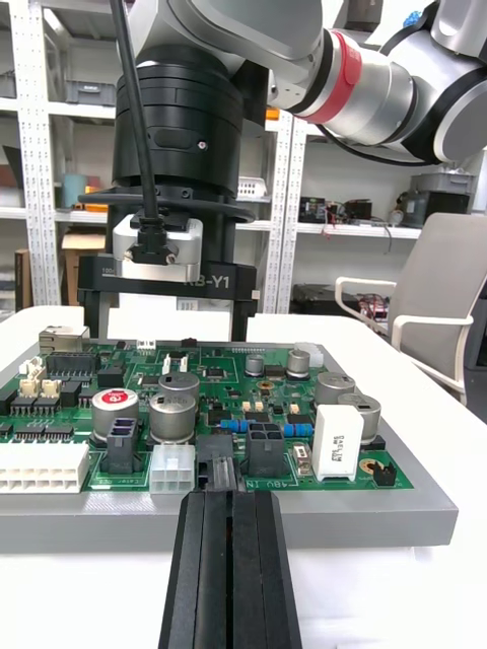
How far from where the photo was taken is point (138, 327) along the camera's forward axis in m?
0.77

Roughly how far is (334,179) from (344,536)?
3.02 meters

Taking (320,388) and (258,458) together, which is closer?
(258,458)

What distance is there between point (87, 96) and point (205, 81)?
2269 mm

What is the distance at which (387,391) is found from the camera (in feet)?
1.83

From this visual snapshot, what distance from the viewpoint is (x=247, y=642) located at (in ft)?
0.23

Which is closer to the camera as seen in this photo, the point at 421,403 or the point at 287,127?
the point at 421,403

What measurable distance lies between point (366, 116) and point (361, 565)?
379 millimetres

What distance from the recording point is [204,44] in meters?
0.27

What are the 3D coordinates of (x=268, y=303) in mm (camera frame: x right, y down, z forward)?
(187, -128, 2637)

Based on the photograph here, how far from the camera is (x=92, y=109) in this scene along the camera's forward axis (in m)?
2.13

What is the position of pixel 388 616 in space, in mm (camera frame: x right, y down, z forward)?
(57, 113, 152)

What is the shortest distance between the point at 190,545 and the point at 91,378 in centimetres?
14.6

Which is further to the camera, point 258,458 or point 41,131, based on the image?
point 41,131

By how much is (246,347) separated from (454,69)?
0.33 meters

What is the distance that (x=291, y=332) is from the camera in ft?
2.62

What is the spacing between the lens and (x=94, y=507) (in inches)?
5.14

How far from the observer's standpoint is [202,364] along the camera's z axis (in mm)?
251

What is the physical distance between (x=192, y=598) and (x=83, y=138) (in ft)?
9.46

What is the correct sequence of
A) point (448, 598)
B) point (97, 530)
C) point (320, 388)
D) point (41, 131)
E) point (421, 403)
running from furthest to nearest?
point (41, 131), point (421, 403), point (448, 598), point (320, 388), point (97, 530)

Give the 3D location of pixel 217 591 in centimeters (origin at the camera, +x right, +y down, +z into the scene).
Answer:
(-0.5, 5.5, 8.1)

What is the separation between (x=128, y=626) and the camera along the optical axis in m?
0.14

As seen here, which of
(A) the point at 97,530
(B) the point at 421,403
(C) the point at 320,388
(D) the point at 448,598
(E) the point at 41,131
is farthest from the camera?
(E) the point at 41,131
